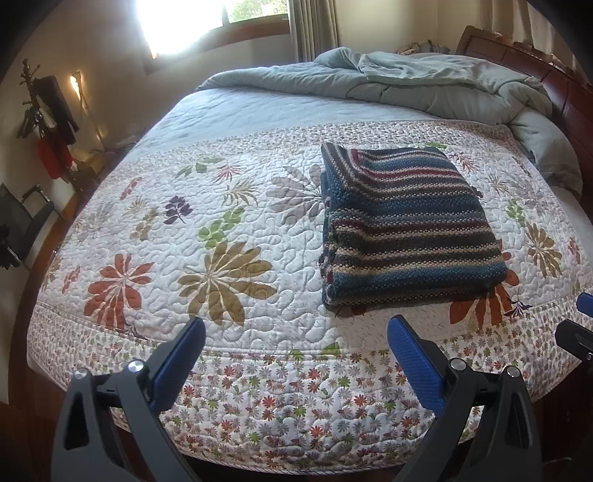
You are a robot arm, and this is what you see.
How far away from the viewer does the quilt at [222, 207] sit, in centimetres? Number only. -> 38.9
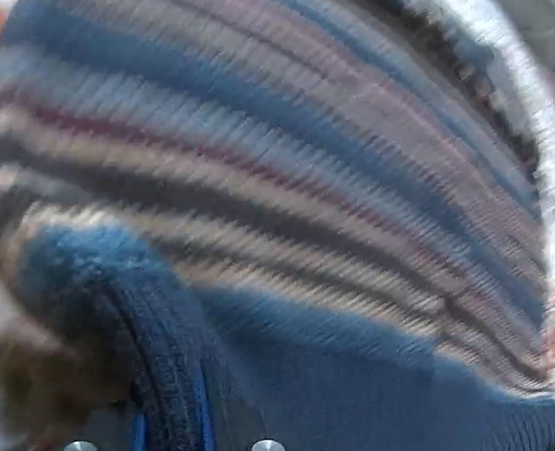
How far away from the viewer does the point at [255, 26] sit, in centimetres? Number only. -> 25.2
